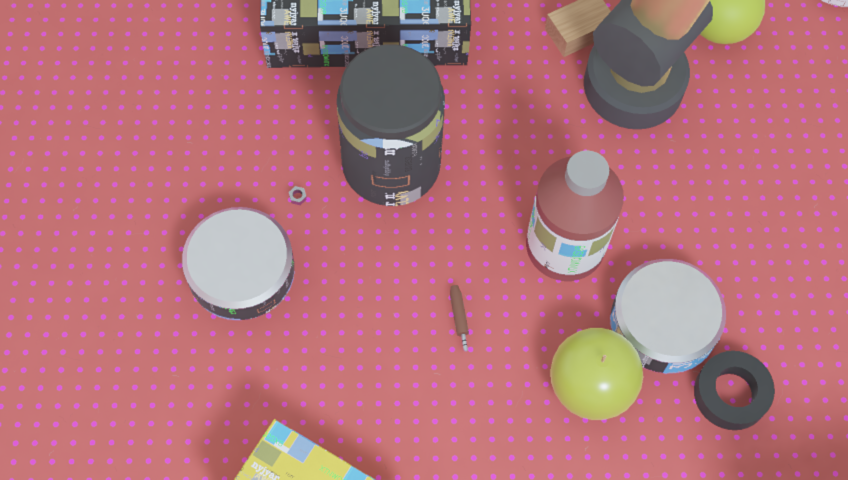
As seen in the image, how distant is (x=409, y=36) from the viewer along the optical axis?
108.8 centimetres

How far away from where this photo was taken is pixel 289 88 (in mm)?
1121

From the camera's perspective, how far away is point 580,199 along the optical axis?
0.955 meters

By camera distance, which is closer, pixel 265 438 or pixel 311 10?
pixel 265 438

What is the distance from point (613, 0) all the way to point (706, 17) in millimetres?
147

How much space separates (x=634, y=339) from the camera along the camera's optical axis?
1002 millimetres

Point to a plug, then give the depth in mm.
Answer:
(459,314), 1034 mm

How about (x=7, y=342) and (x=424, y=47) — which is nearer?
(x=7, y=342)

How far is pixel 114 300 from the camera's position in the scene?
3.422 feet

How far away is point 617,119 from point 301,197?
0.269 meters

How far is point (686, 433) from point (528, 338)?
14.0 centimetres

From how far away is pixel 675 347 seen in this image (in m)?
1.000

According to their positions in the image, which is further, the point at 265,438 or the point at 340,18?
the point at 340,18

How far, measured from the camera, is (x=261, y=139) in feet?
3.614

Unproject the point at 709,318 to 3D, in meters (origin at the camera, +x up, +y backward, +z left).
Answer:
(-0.060, -1.009, -0.217)

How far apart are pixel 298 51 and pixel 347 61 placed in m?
0.044

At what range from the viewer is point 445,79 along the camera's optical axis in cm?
112.8

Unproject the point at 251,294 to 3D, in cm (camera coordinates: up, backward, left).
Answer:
(-4.2, -101.0, 13.1)
